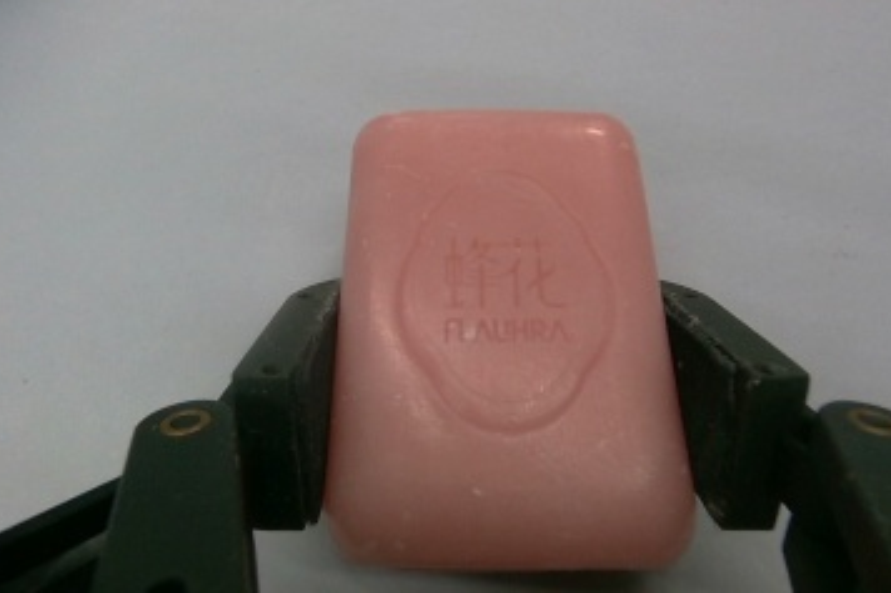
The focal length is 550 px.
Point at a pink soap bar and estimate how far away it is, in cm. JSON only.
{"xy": [506, 449], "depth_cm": 7.0}
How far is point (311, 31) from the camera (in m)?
0.143
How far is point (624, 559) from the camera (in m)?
0.069
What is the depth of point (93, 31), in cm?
14.6
